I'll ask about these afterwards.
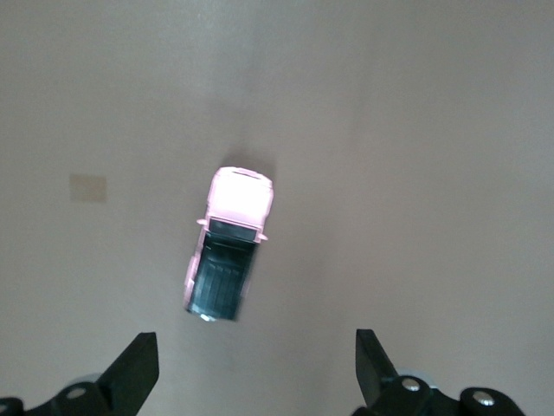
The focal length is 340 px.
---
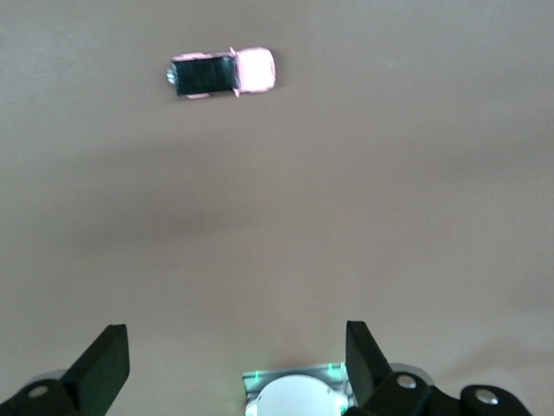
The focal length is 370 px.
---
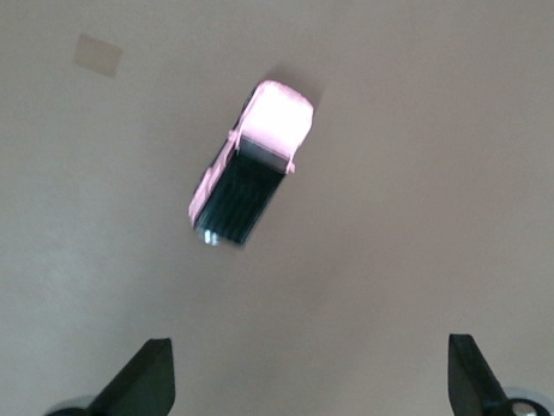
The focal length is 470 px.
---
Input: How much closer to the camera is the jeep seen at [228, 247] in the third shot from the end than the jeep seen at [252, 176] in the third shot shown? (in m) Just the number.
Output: 0.074
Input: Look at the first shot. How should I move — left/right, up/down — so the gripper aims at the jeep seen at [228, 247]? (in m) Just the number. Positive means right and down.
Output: (-0.031, -0.024)
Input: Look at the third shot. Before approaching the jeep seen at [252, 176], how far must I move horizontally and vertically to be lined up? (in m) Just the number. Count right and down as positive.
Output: (-0.057, -0.041)
